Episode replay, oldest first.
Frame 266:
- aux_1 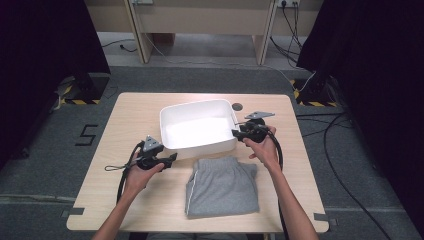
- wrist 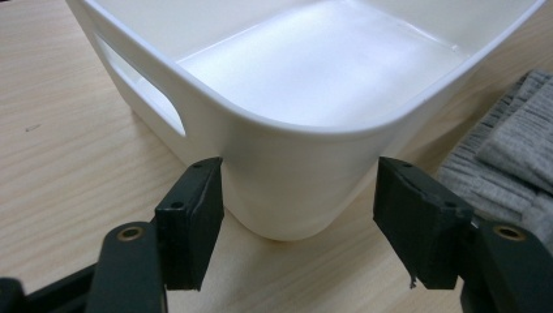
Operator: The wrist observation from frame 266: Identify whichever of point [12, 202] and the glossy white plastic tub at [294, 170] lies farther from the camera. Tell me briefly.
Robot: point [12, 202]
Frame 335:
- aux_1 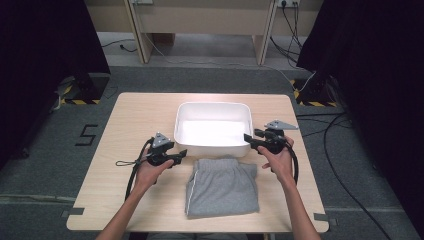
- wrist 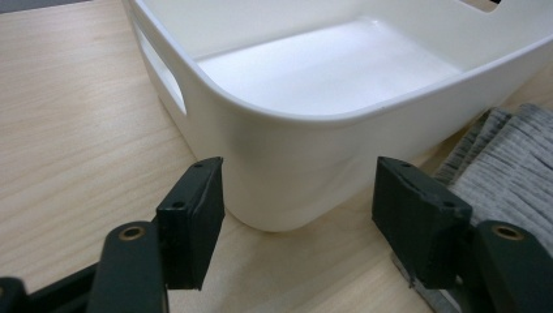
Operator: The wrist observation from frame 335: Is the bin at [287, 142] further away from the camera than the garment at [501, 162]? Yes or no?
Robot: No
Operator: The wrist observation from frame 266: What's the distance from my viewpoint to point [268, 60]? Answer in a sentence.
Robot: Point [268, 60] sits about 23.6 cm away.
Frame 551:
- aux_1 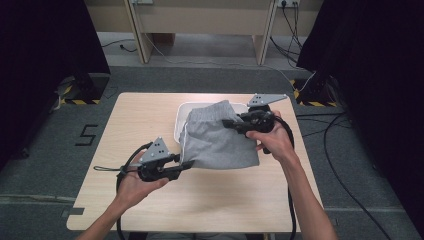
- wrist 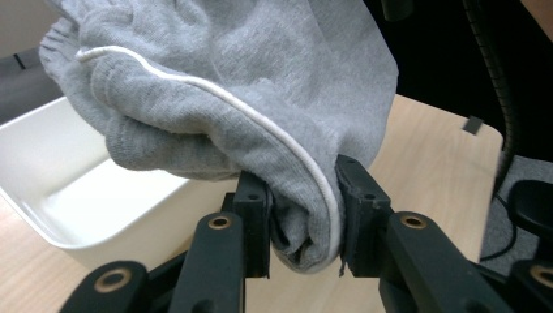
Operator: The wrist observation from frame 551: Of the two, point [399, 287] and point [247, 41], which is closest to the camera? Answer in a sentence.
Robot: Point [399, 287] sits closer.
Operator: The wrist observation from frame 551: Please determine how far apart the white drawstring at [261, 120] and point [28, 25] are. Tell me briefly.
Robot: Looks like 150.2 cm.
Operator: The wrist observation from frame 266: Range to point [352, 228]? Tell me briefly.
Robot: 15.6 cm or so.
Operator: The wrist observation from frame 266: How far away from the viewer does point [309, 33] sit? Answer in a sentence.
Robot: It's 26.3 cm away.
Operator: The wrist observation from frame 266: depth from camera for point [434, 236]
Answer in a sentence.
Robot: It's about 6.9 cm away.
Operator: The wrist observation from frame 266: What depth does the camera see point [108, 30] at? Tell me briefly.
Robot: Looks like 11.0 cm.
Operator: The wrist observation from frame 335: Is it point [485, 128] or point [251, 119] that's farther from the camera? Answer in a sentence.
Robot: Point [485, 128] is the more distant one.
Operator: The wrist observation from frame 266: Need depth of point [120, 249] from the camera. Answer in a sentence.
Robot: Its depth is about 6.1 cm.
